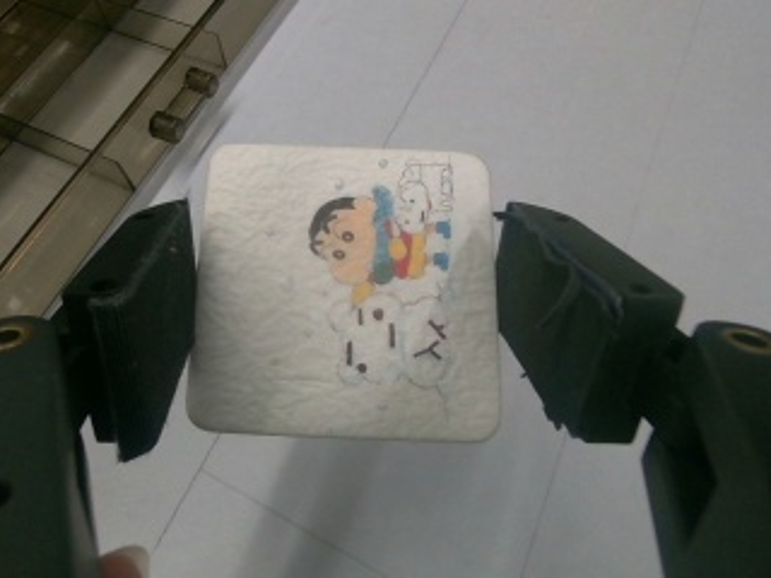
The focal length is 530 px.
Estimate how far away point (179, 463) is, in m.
0.16
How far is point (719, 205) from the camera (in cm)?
17.8
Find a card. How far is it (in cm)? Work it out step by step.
Pixel: (348, 343)
Opposite edges: (199, 287), (495, 298)
Size in pixels = sqrt((495 - 199)^2 + (298 - 287)^2) = 296 px
True size ≈ 5.5 cm
Depth = focal length * true size / size in pixels = 530 * 5.5 / 296 = 9.8 cm
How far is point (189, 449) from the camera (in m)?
0.16
